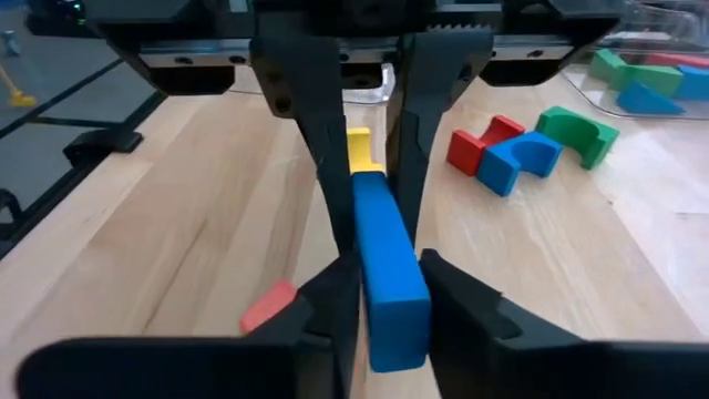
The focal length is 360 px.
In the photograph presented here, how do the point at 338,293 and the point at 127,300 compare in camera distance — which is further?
the point at 127,300

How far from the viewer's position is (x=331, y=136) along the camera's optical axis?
12.6 cm

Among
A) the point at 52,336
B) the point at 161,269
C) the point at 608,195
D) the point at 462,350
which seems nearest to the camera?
the point at 462,350

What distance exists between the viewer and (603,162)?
12.83 inches

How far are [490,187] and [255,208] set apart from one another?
0.185 meters

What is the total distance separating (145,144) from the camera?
325 millimetres

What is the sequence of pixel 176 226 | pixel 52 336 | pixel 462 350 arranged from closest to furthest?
pixel 462 350 → pixel 52 336 → pixel 176 226

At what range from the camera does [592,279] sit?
226 millimetres

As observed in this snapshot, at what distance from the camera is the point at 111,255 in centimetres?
22.8

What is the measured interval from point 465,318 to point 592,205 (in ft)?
0.878

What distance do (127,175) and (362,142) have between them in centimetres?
19.2

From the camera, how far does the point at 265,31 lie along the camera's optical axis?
0.122 m

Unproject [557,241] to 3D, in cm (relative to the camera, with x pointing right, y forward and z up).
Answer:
(14.1, 25.0, -2.8)

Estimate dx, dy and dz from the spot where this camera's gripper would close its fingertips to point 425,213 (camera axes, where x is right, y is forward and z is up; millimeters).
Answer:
(41, 159, 9)

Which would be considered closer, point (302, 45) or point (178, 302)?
point (302, 45)

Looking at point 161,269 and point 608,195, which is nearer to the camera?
point 161,269

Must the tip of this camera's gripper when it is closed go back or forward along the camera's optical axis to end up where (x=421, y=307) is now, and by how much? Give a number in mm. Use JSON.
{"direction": "back", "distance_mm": 27}

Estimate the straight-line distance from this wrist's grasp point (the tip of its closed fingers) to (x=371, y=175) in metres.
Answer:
0.044

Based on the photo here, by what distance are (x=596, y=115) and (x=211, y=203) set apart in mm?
404

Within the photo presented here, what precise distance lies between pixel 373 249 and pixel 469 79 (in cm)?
7.5

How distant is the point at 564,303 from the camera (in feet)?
0.697

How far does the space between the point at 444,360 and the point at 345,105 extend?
34.3cm

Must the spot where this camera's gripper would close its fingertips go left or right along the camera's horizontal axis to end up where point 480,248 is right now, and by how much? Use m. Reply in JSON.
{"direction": "right", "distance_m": 0.073}

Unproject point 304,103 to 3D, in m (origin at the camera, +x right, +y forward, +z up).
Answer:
(-0.018, 0.123, 0.033)

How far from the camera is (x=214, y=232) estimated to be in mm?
247

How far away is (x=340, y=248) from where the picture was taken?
0.128 metres

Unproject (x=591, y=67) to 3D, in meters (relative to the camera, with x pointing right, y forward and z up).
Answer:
(0.306, 0.467, 0.175)
